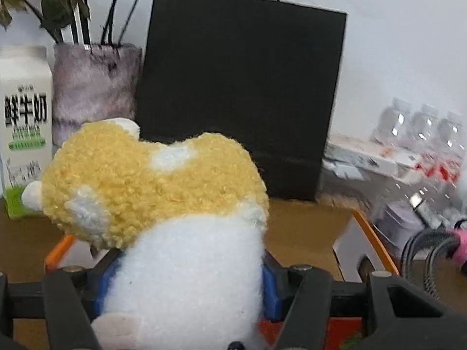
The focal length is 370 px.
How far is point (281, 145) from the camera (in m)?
0.463
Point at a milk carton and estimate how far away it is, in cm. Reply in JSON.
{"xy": [23, 69], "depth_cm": 42.5}
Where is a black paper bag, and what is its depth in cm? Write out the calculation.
Pixel: (248, 69)
Edge pixels: (142, 74), (332, 109)
Apparent size = √((332 - 142)² + (109 - 74)²) = 193 px
Real size ≈ 24.6 cm
Depth = focal length · real size / apparent size = 370 · 24.6 / 193 = 47.2 cm
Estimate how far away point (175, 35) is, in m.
0.440
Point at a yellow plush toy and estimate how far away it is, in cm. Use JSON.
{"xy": [186, 208], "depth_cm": 12.5}
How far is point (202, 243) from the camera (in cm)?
11.3
